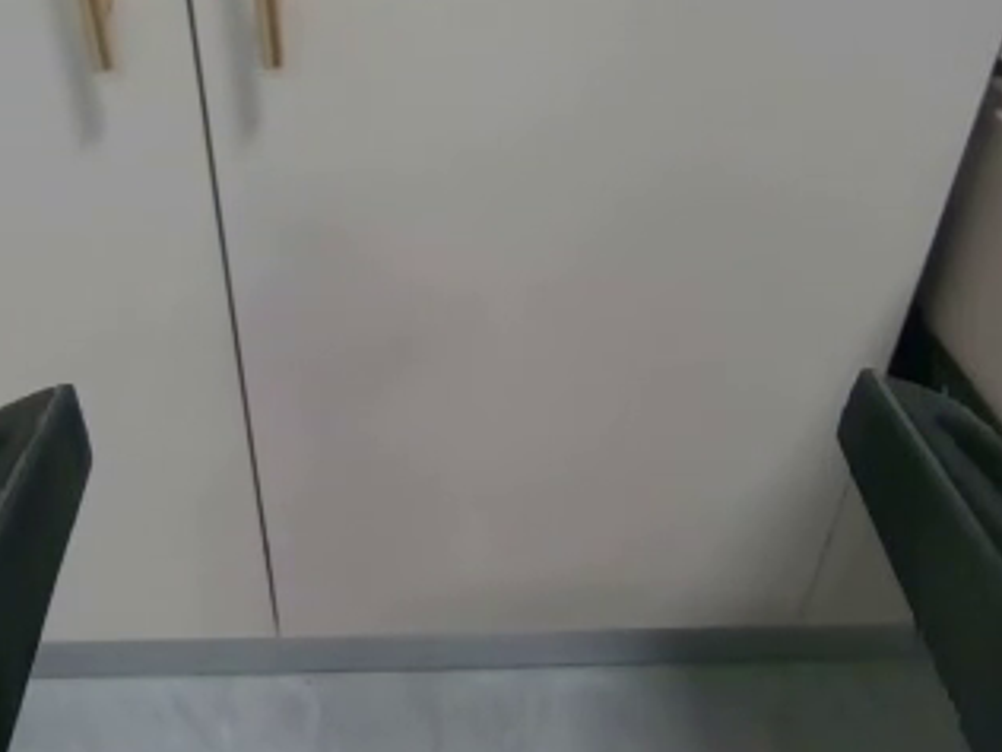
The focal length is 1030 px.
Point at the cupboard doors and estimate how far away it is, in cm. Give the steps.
Position in the image: (331, 226)
Endpoints: (233, 255), (921, 255)
Span in the image = 921 - 233 = 688 px
Physical span: about 38.4 cm
Depth = focal length * physical span / span in the image = 1030 * 38.4 / 688 = 57.5 cm
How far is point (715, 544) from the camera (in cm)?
71.8
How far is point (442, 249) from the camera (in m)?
0.563
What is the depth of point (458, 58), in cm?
49.7
